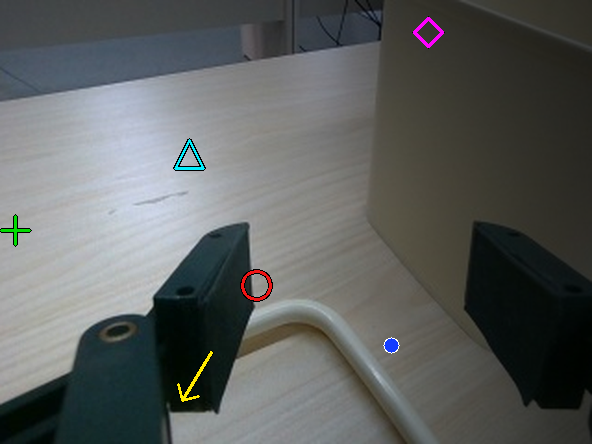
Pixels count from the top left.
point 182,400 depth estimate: 2.9 inches
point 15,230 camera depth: 10.3 inches
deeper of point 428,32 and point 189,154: Point 189,154
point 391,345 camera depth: 7.8 inches
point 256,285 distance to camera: 9.0 inches
